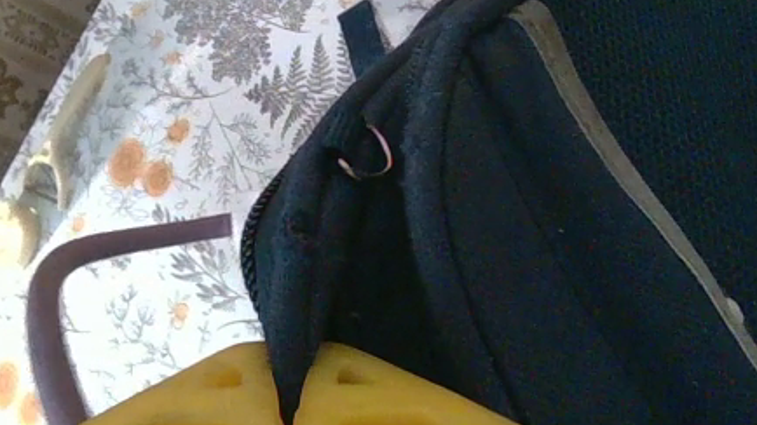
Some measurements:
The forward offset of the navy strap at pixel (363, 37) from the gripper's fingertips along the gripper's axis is 35.6 centimetres.
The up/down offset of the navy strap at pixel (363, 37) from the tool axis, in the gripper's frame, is 6.8 centimetres down.
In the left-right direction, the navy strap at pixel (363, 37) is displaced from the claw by 5.8 centimetres to the right.
